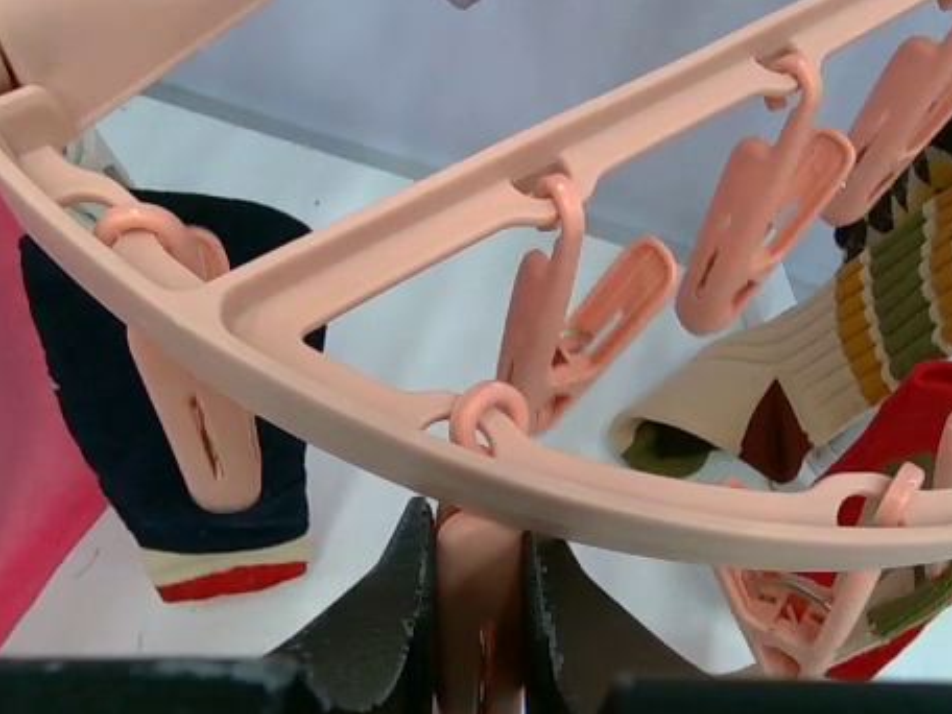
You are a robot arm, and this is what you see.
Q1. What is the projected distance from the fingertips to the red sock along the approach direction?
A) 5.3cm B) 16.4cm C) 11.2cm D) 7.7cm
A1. D

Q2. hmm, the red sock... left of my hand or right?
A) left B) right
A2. B

